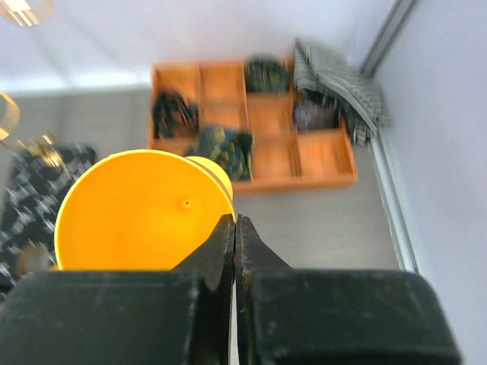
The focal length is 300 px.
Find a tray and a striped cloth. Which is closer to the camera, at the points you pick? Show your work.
Tray: pixel (291, 160), depth ~ 54.6 cm
Striped cloth: pixel (322, 71), depth ~ 48.9 cm
Compare the depths: 48.9 < 54.6
Closer: striped cloth
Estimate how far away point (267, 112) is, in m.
0.59
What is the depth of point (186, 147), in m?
0.52
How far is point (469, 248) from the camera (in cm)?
41.5
